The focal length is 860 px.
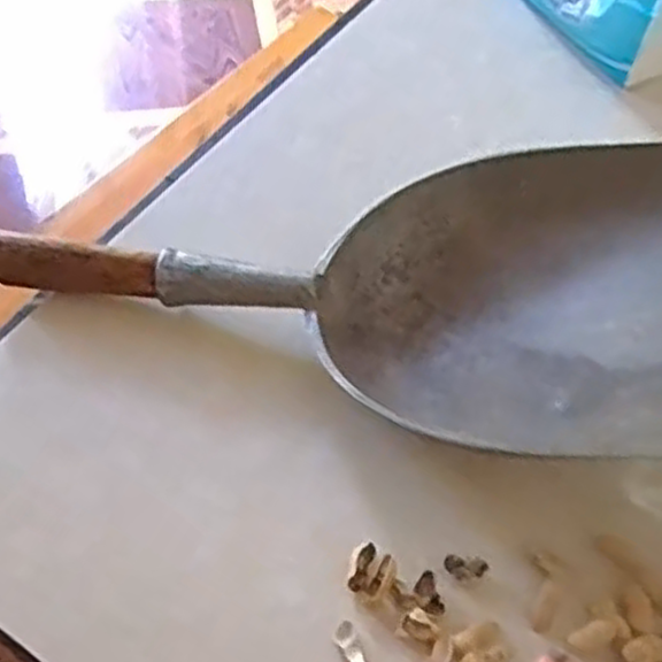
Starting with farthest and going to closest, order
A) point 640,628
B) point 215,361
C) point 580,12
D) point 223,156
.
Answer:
point 580,12 → point 223,156 → point 215,361 → point 640,628

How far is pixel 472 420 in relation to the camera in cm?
44.2

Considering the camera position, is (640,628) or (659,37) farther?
(659,37)

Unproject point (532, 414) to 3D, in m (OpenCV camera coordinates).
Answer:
(0.103, 0.043, 0.440)

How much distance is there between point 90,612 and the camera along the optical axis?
1.285 feet

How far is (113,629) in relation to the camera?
388mm

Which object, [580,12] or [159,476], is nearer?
[159,476]

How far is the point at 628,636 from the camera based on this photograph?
1.283ft

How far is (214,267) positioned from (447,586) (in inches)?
8.09

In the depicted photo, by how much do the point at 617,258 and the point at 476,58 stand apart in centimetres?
21.6

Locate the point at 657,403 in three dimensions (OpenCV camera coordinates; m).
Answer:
(0.159, 0.036, 0.421)

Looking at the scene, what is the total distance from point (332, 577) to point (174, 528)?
0.273ft

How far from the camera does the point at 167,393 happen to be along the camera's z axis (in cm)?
45.1

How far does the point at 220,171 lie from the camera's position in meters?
0.54

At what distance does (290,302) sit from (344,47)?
0.24 m

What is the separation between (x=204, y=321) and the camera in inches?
18.56

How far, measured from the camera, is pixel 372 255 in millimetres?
493

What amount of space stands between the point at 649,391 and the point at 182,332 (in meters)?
0.24

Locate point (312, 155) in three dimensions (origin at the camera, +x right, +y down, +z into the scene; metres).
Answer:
(-0.013, -0.112, 0.565)

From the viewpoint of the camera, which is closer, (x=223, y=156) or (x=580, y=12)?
(x=223, y=156)

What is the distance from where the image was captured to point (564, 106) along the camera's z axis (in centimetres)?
60.8

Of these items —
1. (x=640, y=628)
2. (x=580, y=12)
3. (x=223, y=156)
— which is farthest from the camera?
(x=580, y=12)

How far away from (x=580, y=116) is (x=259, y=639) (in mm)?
413
